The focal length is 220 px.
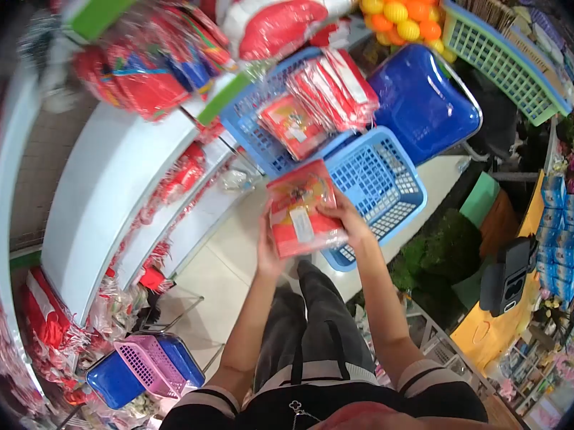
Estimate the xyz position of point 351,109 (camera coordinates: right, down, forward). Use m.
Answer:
(0.184, -0.303, 0.561)

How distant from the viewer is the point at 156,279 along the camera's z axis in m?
1.214

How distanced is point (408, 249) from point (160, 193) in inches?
51.53

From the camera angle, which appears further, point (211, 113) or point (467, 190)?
point (467, 190)

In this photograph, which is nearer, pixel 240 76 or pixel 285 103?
pixel 240 76

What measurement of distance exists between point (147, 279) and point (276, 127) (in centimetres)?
120.0

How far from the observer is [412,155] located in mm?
679

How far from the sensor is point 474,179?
1.082 meters

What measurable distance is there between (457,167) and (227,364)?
164.3 centimetres

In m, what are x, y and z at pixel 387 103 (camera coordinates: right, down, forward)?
(0.329, -0.368, 0.607)

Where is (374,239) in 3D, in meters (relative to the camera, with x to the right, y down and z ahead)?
(0.168, 0.048, 0.400)

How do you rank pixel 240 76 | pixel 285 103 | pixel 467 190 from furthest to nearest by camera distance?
pixel 467 190
pixel 285 103
pixel 240 76

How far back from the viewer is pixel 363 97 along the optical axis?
0.541 m

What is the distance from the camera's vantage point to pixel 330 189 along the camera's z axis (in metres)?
0.437

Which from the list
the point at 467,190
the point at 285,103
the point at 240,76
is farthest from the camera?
the point at 467,190

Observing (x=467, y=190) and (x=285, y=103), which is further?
(x=467, y=190)

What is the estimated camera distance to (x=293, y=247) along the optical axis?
398 millimetres

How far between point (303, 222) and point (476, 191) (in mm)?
1362

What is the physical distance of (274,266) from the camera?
1.416ft

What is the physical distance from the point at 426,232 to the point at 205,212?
128.3 centimetres

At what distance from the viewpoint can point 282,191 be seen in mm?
457

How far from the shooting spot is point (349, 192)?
2.522 ft

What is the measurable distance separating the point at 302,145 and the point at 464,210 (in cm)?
113.2
